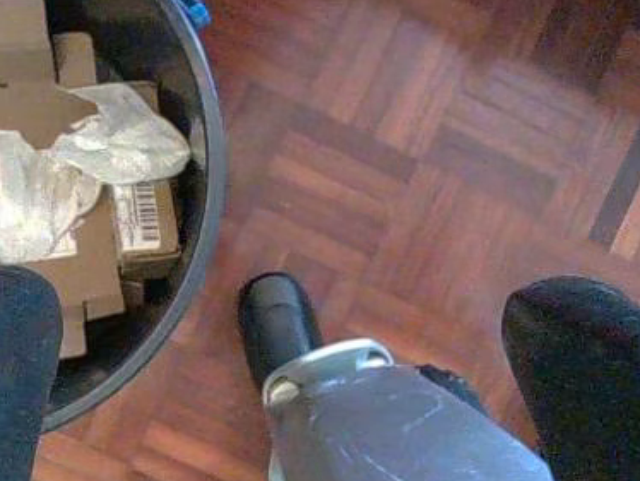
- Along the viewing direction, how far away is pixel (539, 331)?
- 10 centimeters.
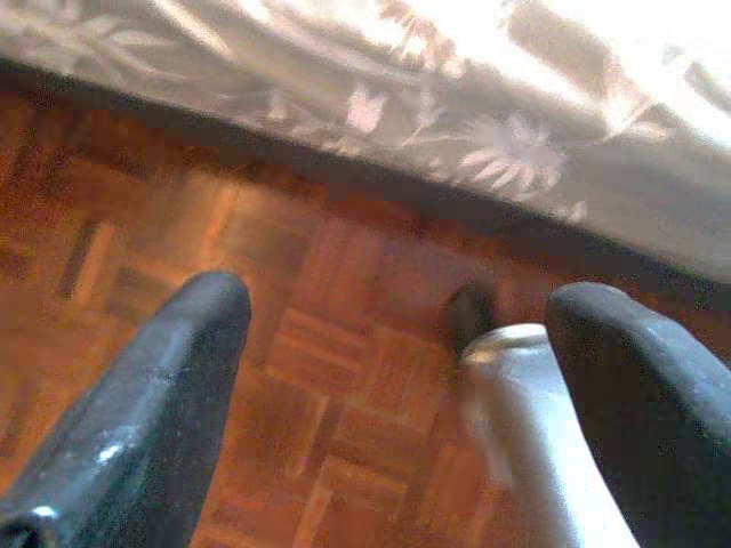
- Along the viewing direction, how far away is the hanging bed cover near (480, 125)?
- 30 centimeters.
